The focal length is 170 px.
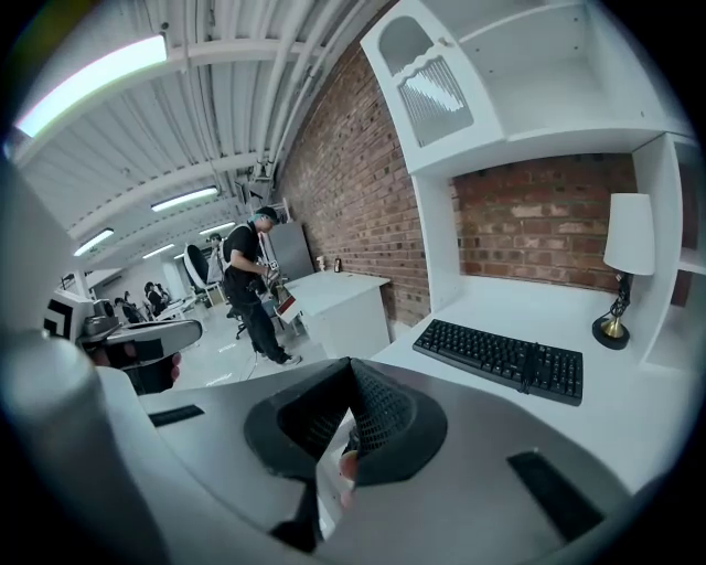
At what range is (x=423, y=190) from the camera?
50.1cm

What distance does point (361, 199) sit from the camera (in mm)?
1190

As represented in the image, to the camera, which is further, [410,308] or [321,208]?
[321,208]

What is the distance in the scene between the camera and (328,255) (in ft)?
6.763

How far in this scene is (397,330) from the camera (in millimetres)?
1295

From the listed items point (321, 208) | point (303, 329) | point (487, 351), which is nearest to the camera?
point (487, 351)

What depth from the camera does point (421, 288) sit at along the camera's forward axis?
1005 millimetres

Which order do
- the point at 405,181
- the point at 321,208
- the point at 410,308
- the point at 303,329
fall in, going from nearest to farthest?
the point at 405,181, the point at 410,308, the point at 321,208, the point at 303,329

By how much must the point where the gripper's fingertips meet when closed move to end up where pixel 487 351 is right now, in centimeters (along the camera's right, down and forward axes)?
(33.8, 12.7, 21.6)

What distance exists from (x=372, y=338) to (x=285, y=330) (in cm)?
169.0

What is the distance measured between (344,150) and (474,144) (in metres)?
1.141

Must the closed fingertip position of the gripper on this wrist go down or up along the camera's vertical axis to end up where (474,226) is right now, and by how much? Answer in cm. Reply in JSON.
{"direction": "up", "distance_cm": 27.7}

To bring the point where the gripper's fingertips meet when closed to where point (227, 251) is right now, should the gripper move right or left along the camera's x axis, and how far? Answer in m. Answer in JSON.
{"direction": "left", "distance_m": 1.081}

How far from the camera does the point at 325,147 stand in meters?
1.308

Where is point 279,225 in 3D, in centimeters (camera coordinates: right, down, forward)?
(-101.1, -73.2, 219.0)

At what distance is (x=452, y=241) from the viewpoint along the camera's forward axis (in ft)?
2.074

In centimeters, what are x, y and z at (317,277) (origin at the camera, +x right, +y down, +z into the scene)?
(-39.5, -0.2, 189.6)

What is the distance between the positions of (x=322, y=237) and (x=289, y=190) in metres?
1.302

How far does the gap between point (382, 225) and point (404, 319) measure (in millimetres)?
720

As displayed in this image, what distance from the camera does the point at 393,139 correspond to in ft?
2.532

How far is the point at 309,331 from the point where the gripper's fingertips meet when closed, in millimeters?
1938

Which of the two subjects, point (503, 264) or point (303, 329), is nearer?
point (503, 264)

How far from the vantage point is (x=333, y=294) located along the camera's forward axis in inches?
46.89

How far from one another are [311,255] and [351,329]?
1.809 meters

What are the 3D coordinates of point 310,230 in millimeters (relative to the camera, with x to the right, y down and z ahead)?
(-582, -677, 2288)

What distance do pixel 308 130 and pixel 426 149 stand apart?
1.771 m
